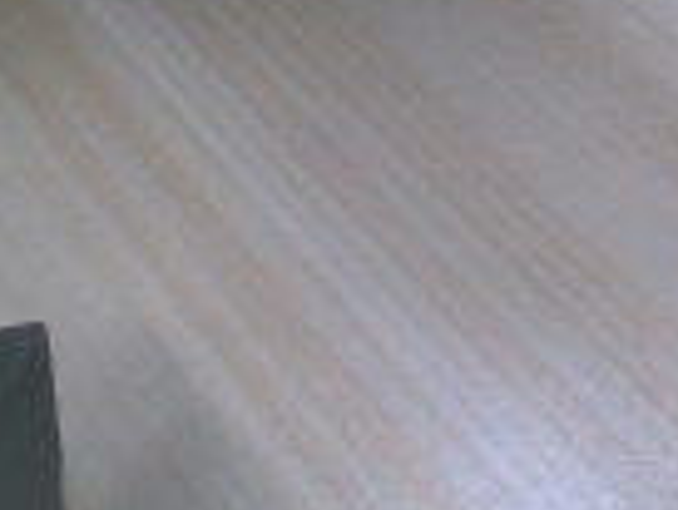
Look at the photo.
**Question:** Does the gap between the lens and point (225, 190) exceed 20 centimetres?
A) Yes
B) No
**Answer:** B

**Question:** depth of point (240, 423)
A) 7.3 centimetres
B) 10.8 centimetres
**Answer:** B

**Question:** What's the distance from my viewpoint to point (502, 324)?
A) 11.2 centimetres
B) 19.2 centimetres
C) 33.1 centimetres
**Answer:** A

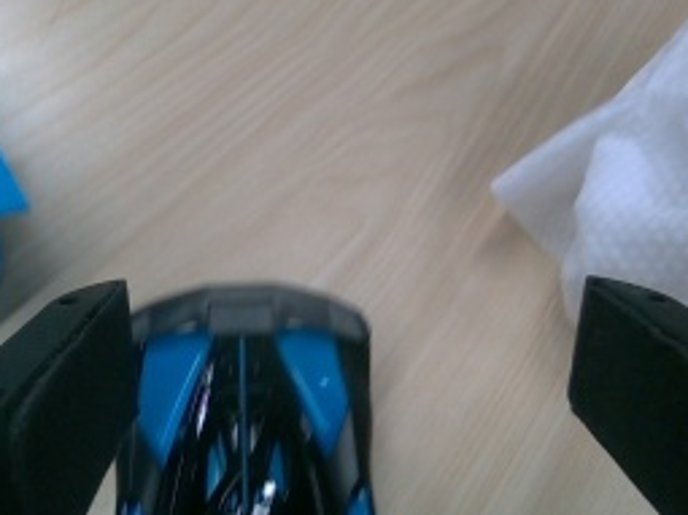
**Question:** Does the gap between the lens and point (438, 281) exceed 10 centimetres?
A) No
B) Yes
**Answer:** B

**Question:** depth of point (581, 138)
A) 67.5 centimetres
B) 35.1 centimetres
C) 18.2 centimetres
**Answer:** C

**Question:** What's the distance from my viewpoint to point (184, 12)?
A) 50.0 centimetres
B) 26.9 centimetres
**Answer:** B

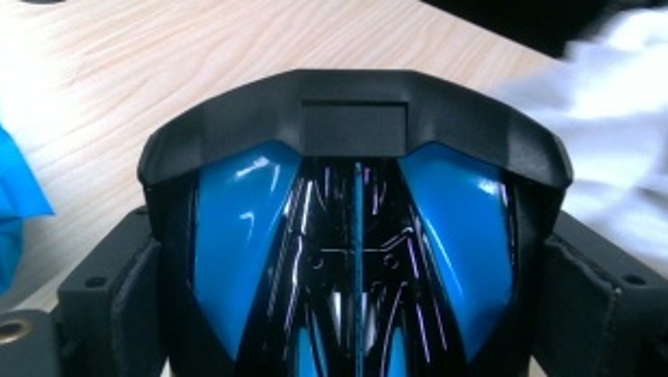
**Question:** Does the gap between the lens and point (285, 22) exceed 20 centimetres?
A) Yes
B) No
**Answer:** A

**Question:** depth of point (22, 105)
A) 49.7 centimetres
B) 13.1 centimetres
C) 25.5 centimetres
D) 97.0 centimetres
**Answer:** C

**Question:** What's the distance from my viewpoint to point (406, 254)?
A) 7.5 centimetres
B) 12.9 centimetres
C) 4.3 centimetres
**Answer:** A

